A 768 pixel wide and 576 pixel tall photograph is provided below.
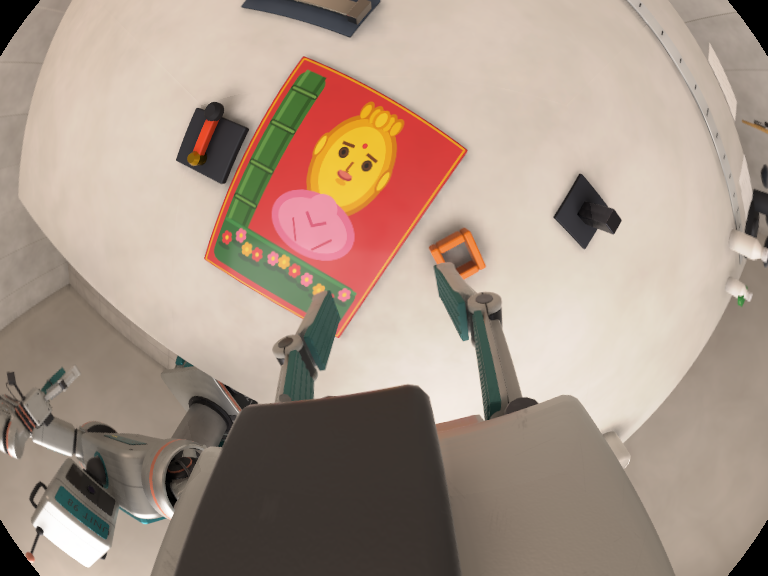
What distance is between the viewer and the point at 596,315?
42.2 cm

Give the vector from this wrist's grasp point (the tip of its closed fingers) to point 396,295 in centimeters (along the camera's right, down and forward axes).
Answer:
(1.7, 0.1, 22.7)

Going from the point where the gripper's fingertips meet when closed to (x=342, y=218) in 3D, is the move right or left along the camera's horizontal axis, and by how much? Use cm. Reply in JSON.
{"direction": "left", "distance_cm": 5.6}

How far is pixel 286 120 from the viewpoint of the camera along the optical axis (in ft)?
0.95

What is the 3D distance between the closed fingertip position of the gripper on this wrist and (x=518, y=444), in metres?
0.14

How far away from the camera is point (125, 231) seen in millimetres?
344

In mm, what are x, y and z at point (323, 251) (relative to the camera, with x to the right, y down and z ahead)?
(-84, -51, 366)

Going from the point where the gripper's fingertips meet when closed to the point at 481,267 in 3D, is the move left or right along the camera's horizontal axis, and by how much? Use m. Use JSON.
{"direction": "right", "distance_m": 0.133}

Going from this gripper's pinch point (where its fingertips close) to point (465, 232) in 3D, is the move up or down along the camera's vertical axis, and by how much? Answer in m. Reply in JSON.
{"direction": "up", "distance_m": 0.083}

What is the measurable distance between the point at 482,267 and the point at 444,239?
6.5 cm

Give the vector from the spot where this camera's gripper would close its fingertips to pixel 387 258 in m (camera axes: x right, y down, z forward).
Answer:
(0.004, -0.051, 0.198)

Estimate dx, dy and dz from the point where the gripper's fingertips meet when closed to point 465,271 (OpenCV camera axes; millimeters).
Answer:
(111, -33, 186)

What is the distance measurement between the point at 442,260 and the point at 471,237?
0.163 ft

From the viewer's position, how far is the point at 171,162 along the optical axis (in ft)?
1.00

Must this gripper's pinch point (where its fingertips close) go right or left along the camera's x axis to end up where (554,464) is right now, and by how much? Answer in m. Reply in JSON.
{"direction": "right", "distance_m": 0.028}

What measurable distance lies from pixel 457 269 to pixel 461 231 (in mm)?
56

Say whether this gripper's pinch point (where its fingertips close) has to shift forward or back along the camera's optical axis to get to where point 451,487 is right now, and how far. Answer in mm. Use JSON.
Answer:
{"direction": "back", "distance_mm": 136}

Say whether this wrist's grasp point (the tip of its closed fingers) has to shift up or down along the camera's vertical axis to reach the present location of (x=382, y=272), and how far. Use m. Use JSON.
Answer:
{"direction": "up", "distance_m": 0.032}

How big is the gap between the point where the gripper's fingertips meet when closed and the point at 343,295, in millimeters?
228

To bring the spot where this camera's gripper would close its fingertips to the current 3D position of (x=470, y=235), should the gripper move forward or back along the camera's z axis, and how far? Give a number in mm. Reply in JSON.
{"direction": "forward", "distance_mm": 165}
